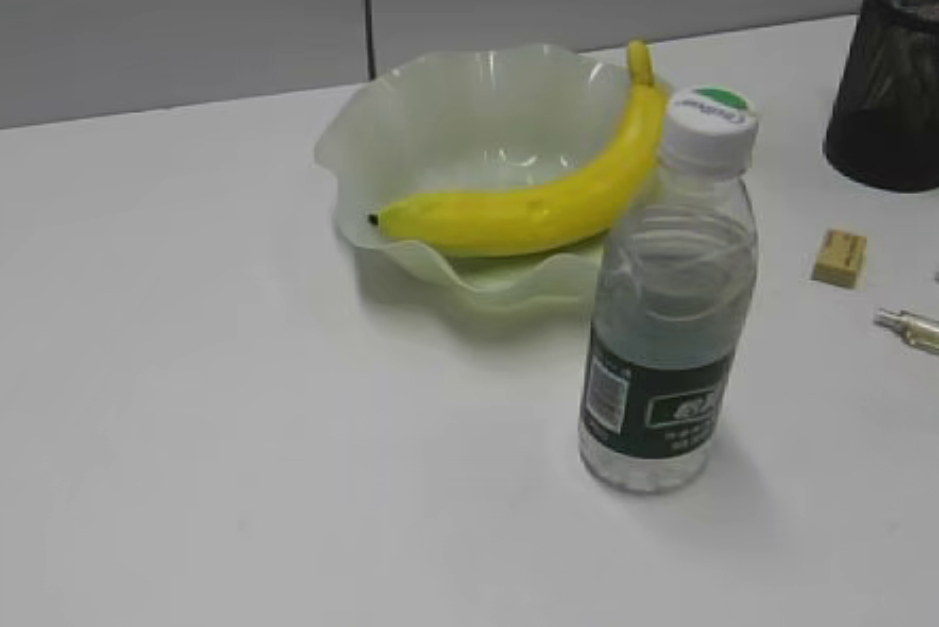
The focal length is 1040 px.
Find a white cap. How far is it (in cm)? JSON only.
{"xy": [712, 122], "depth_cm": 34.7}
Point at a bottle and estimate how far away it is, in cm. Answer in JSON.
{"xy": [680, 256], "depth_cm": 37.0}
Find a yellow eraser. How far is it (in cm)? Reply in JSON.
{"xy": [840, 260], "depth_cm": 54.7}
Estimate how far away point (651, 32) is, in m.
0.73
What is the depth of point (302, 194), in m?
0.62
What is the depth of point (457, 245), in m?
0.54
